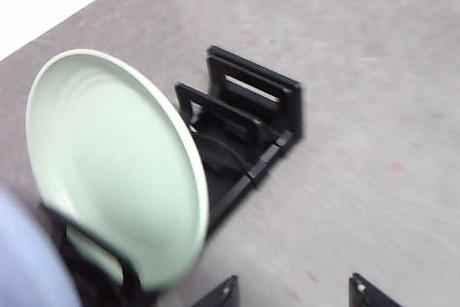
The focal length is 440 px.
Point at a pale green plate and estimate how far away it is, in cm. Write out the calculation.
Position in the image: (115, 161)
Edges: (32, 86), (204, 233)
Size in the image = √((204 − 32)² + (233 − 86)²) = 226 px
True size ≈ 18.6 cm
Depth = focal length × true size / size in the image = 440 × 18.6 / 226 = 36.2 cm
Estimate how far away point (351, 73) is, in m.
0.563
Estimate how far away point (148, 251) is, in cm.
38.1
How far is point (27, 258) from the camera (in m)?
0.257
